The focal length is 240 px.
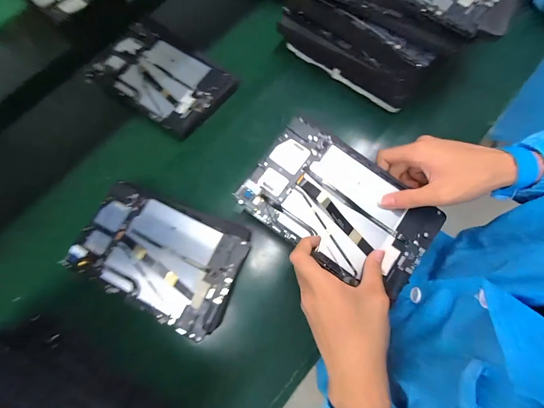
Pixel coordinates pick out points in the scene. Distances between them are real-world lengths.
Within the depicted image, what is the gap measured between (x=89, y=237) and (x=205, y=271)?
0.189 meters

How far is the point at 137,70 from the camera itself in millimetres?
454

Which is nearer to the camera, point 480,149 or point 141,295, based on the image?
point 480,149

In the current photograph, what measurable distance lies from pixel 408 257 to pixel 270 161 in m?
0.216

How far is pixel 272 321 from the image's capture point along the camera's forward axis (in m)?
0.356

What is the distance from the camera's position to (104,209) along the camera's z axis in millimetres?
379

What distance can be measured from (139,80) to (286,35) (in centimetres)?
28.2

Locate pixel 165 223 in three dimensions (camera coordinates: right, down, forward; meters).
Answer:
(-0.163, 0.029, 0.372)

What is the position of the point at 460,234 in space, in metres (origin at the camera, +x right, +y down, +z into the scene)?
(0.289, 0.047, 0.371)

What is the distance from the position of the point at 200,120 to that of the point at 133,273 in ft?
0.900

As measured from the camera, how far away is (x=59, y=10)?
0.510 m

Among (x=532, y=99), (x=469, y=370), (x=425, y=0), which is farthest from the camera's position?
(x=532, y=99)

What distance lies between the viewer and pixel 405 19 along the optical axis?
335 mm

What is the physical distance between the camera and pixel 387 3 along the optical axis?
335 mm

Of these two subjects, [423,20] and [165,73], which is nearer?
[423,20]

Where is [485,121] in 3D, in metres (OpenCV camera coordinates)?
(0.378, -0.146, 0.430)

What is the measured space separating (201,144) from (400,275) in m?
0.371

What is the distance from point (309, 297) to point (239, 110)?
0.346 m

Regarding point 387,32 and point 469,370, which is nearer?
point 469,370

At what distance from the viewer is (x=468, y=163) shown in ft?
0.934

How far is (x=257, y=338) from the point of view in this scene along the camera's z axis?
0.352 metres

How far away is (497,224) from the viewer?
0.306 m

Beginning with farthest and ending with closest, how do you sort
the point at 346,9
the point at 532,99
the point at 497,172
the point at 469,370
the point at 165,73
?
the point at 532,99
the point at 165,73
the point at 346,9
the point at 497,172
the point at 469,370
